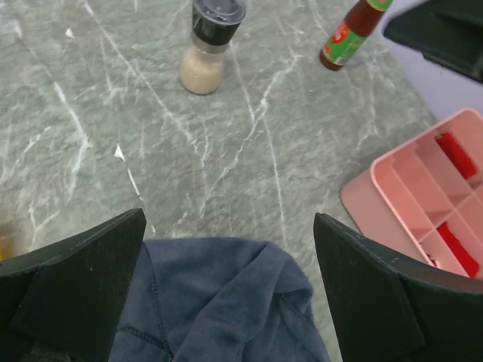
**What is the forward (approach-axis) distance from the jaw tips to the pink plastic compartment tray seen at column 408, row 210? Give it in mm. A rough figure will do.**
154 mm

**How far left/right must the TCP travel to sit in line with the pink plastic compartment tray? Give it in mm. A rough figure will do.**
240 mm right

